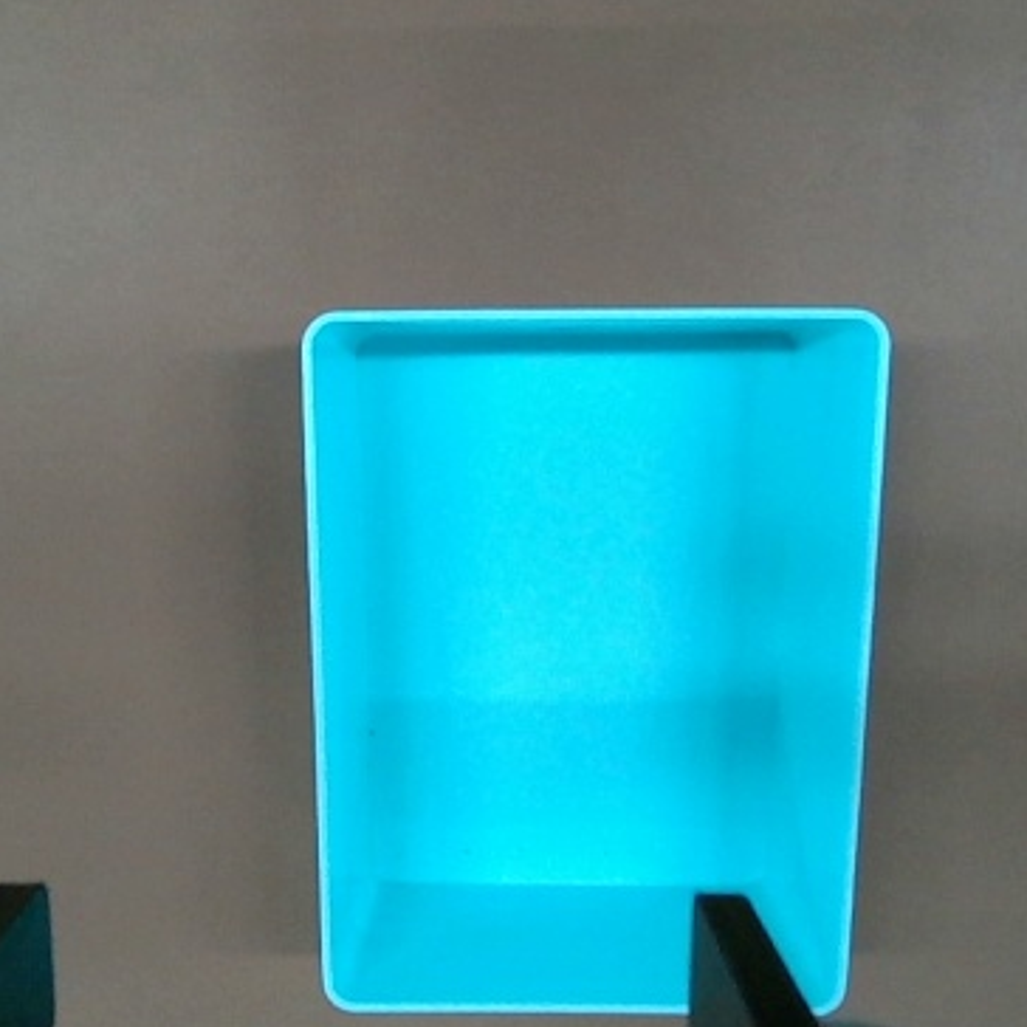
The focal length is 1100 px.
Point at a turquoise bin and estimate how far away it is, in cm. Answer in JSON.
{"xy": [593, 526], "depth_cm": 55.8}
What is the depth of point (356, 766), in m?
0.55
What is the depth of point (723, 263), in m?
0.54
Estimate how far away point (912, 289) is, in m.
0.54
